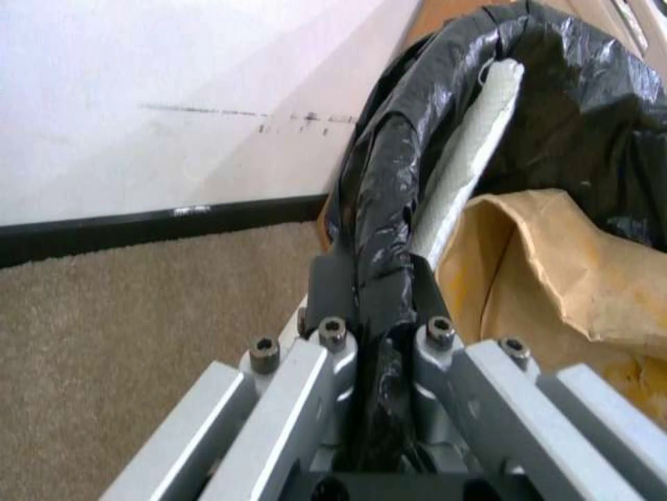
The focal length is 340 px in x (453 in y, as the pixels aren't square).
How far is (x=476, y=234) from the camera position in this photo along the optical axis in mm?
190

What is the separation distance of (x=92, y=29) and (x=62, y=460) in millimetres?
350

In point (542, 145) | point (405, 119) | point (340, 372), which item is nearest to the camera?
point (340, 372)

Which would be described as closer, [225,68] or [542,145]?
[542,145]

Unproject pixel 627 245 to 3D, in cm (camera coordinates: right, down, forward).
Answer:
(16.5, -0.1, 18.9)

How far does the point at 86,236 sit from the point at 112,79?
0.191 meters

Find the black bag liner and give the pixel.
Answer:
[388,209]

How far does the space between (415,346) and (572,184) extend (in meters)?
0.165

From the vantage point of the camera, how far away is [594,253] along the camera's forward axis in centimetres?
19.0

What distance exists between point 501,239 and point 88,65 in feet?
1.288

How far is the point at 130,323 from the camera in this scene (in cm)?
46.8

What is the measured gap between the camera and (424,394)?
91 mm

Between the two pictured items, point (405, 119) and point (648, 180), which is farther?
point (648, 180)

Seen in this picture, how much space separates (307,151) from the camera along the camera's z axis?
57.1 cm

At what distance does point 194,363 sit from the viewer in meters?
0.486

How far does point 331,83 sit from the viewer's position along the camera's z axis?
0.498m

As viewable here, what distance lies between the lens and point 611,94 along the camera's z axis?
159 mm

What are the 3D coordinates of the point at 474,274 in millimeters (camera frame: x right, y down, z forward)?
(82, 12, 197)
